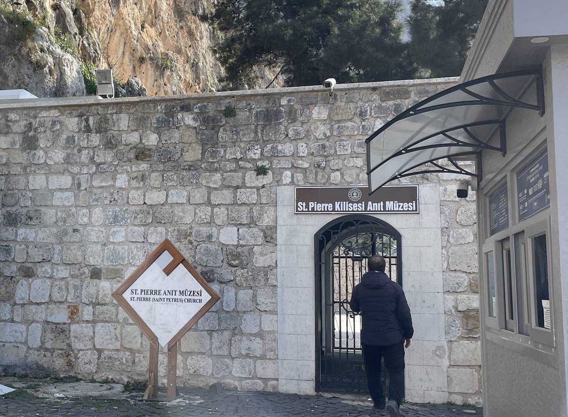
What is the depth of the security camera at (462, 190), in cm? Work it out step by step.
Endpoints: (462, 180), (462, 198)
Real span ≈ 16.8 cm
Span in the image = 198 − 180 = 18 px
Focal length ≈ 590 px
Distance = focal length × real span ÷ span in the image = 590 × 16.8 ÷ 18 = 550.7 cm
